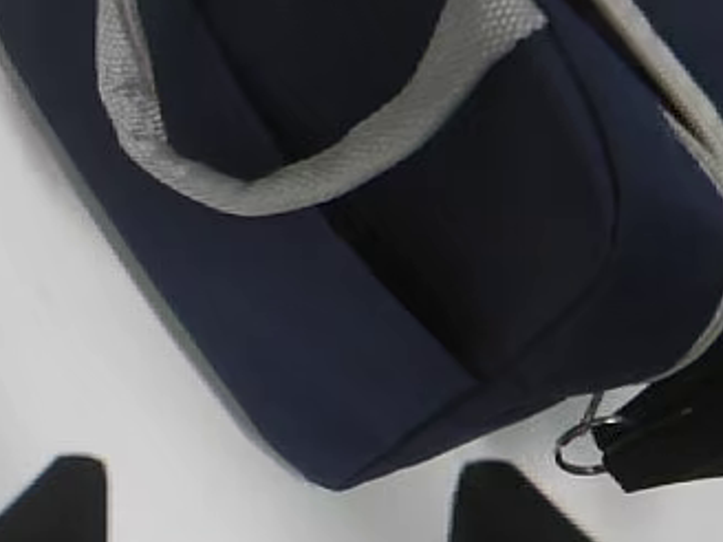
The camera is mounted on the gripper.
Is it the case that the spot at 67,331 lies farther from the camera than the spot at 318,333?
yes
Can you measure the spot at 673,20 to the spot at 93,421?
About 23.6 centimeters apart.
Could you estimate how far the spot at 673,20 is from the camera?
I'd say 28.8 centimeters.
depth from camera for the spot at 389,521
About 40.6 centimeters.
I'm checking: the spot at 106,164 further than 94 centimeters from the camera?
no
